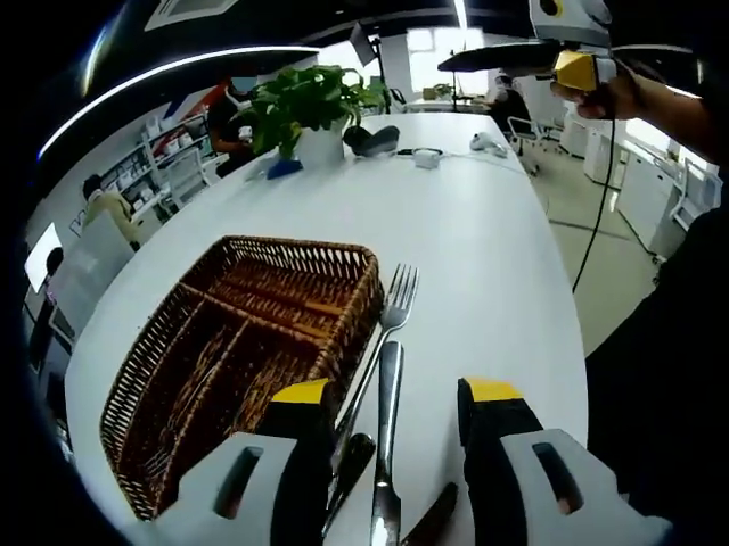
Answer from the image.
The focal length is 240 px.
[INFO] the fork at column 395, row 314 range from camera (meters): 0.22
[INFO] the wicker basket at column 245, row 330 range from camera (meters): 0.17
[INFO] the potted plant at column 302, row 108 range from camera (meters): 0.42
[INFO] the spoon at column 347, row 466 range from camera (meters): 0.13
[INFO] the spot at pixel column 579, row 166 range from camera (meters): 2.39
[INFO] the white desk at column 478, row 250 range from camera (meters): 0.27
